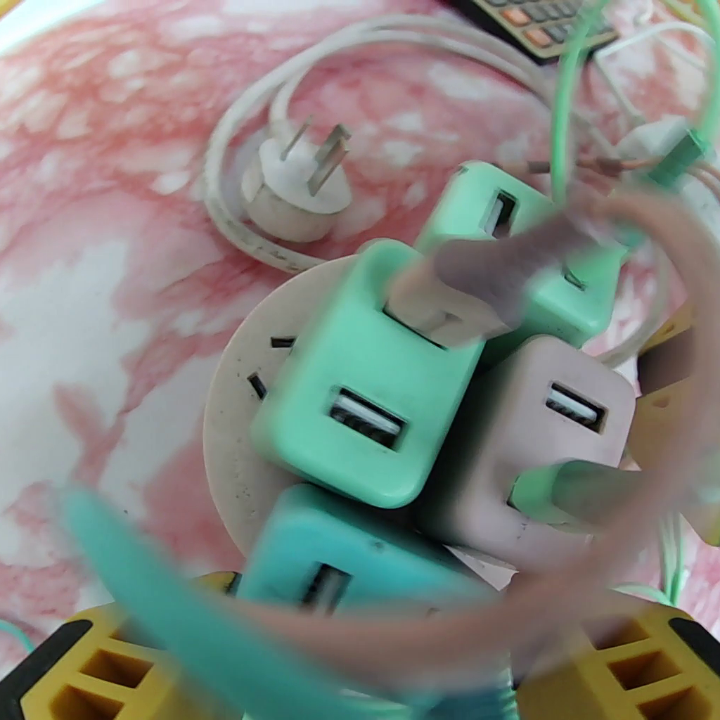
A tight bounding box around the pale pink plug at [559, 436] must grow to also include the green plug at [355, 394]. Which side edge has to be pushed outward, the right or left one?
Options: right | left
left
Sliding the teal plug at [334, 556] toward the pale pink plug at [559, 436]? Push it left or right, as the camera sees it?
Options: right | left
right
